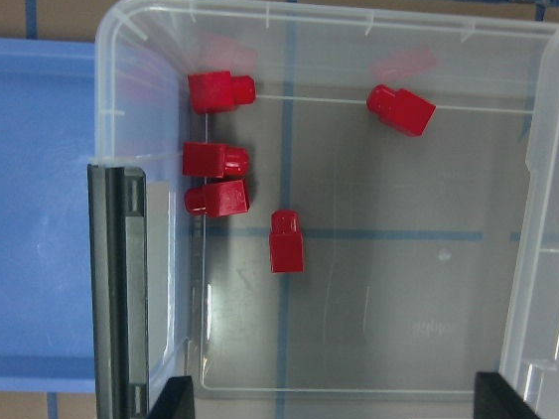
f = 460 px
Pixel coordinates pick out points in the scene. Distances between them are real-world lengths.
The distance separating the spot at <326, 417> and the spot at <168, 153> is roughly 32.4 cm.
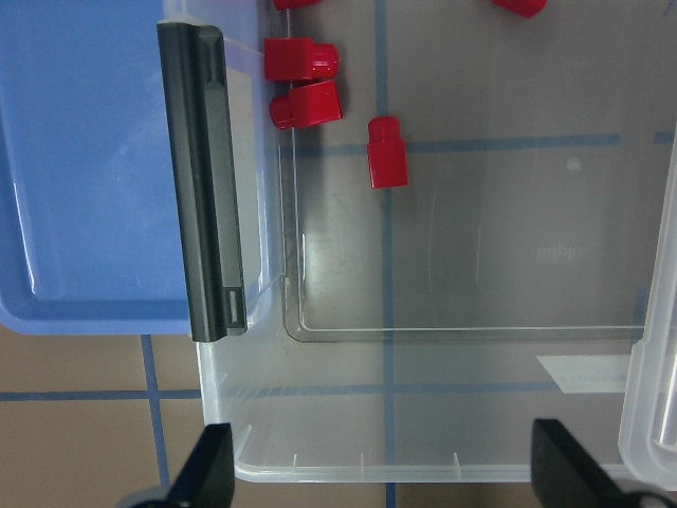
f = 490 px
The distance separating the spot at <109, 393> and the spot at <626, 84> is roughly 56.3 cm.
